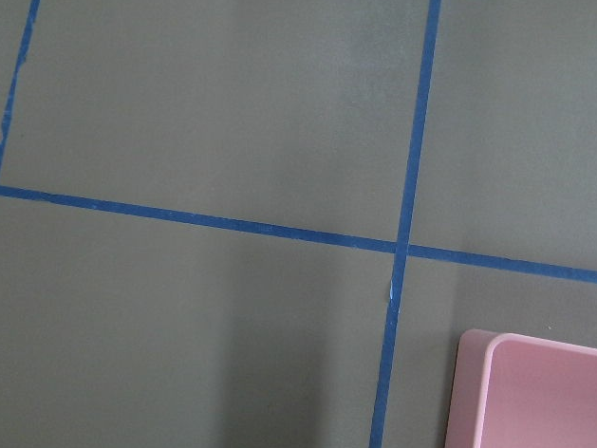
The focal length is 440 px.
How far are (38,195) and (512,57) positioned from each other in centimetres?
46.3

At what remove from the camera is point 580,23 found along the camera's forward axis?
386 mm

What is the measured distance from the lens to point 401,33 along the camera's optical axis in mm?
404

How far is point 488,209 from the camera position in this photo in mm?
378

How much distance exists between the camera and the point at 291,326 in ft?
1.270

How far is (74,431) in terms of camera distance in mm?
396

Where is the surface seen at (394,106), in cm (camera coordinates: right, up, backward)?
(8.7, 10.6, -39.7)

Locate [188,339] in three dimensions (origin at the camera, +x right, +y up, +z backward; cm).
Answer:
(-9.9, -10.4, -39.6)

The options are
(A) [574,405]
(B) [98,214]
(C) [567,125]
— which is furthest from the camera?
(B) [98,214]

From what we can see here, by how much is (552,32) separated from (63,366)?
536 mm

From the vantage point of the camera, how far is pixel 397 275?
38.1 cm

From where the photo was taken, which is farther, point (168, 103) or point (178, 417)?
point (168, 103)

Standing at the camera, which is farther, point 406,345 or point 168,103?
point 168,103

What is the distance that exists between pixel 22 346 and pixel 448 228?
405 millimetres

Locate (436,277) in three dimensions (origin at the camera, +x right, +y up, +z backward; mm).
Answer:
(118, -46, -377)

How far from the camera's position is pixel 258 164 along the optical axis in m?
0.407

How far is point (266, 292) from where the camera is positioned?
393mm

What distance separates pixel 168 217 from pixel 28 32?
0.251 m

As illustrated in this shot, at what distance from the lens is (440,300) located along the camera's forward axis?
0.375 m

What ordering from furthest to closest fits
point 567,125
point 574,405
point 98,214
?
point 98,214 → point 567,125 → point 574,405

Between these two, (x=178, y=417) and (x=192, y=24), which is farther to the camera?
(x=192, y=24)

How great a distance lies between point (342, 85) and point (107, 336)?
316mm

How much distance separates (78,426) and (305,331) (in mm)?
223
